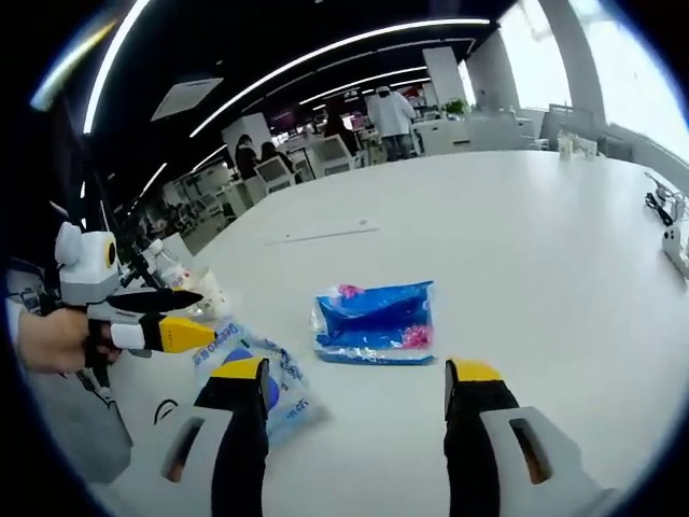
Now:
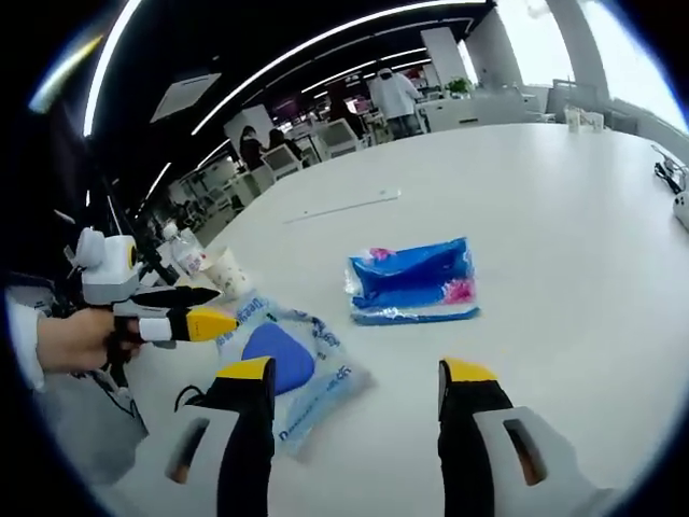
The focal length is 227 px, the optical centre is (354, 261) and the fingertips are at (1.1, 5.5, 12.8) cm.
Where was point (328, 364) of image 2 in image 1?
[290, 395]
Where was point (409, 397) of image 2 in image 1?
[363, 431]
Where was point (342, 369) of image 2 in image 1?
[301, 402]
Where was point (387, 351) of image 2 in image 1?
[344, 388]
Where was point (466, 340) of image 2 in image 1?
[418, 384]
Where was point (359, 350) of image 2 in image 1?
[319, 385]
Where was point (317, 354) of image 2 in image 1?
[281, 385]
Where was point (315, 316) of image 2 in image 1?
[283, 347]
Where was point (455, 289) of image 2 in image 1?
[415, 335]
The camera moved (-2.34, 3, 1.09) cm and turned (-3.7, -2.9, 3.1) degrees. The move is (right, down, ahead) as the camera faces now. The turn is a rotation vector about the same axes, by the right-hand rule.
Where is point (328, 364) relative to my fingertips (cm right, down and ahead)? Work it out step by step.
Match in image 1: (290, 395)
Lens distortion: too large to triangulate
Estimated depth ≈ 19.2 cm
Right of the camera ≈ -2.4 cm
Down from the camera ≈ 9.5 cm
From the fingertips = (right, down, depth) − fingertips = (-2.4, 9.5, 19.2) − (1.1, 5.5, 12.8) = (-3.5, 4.0, 6.4) cm
Between the fingers? no
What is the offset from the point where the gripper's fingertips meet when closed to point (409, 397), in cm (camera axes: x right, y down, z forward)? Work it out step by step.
Match in image 1: (363, 431)
Lens distortion: too large to triangulate
Estimated depth ≈ 15.2 cm
Right of the camera ≈ 4.3 cm
Down from the camera ≈ 10.8 cm
From the fingertips = (right, down, depth) − fingertips = (4.3, 10.8, 15.2) − (1.1, 5.5, 12.8) = (3.2, 5.3, 2.4) cm
Between the fingers? no
